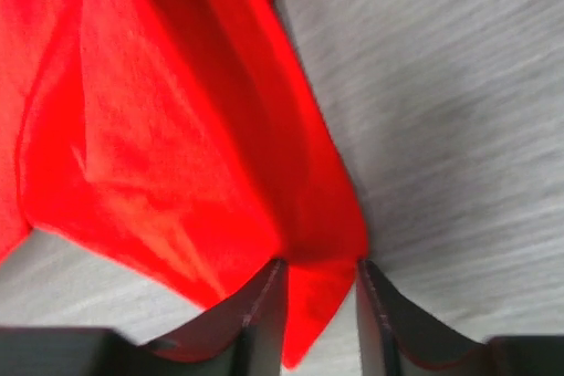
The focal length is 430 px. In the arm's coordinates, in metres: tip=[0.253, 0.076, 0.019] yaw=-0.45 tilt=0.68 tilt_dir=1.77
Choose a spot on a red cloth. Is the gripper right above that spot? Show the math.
Red cloth: at (150, 131)
Spot straight below the gripper: (320, 270)
Offset right in the image: about -0.064 m
Offset up in the image: about 0.045 m
Image right, in the arm's axes = (cos(yaw), sin(yaw)) = (cos(-0.45), sin(-0.45)) = (0.900, -0.435)
Image up, in the arm's axes = (-sin(yaw), cos(yaw)) = (0.435, 0.900)
Move = offset right * image right + offset up * image up = -0.064 * (0.900, -0.435) + 0.045 * (0.435, 0.900) = (-0.038, 0.068) m
Target = tip + move = (0.253, 0.076) + (-0.038, 0.068) = (0.215, 0.144) m
Distance to move = sqrt((-0.038)^2 + 0.068^2) = 0.078 m
Lined up (within 0.02 m)? 0.078 >= 0.02, so no
